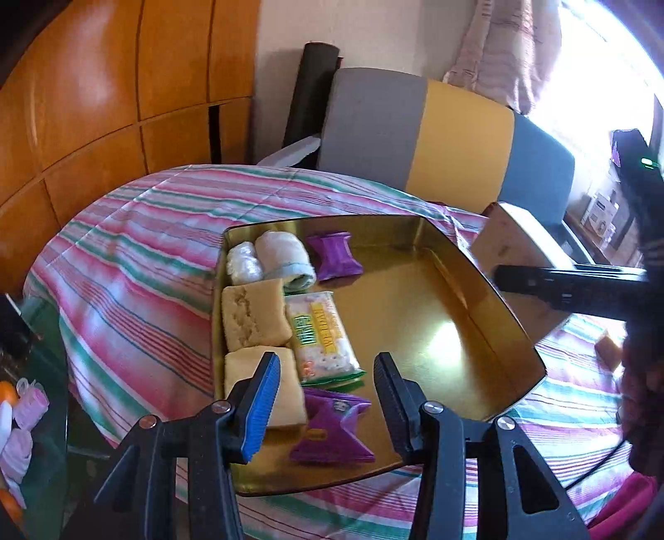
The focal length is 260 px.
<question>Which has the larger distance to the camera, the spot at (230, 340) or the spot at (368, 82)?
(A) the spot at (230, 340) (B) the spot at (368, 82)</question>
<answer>B</answer>
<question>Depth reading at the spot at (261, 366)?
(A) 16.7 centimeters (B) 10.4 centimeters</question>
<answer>B</answer>
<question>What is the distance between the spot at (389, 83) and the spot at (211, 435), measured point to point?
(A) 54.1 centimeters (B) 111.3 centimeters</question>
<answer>B</answer>
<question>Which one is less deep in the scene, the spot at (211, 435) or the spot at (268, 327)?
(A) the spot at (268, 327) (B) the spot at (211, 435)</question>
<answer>B</answer>
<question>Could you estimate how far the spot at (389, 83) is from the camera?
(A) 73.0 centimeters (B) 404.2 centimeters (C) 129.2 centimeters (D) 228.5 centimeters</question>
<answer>A</answer>
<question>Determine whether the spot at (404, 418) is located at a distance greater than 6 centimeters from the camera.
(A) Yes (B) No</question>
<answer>A</answer>
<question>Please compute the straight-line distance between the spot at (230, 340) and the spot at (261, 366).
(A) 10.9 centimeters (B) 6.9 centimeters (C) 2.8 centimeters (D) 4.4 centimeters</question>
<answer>A</answer>
